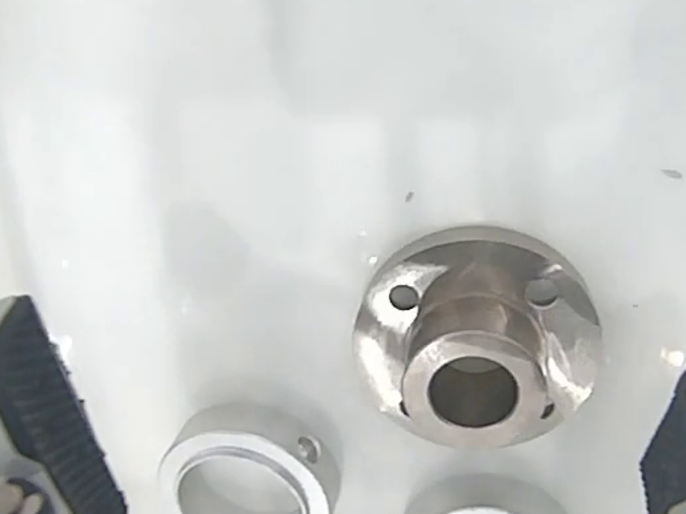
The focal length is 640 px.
Query: What would you say the width of the steel flanged hub seen at [477, 365] is, in centimeters?
Result: 5.3 cm
Query: Camera-to-steel flanged hub seen at [477, 365] range, in centimeters?
Result: 13.3 cm
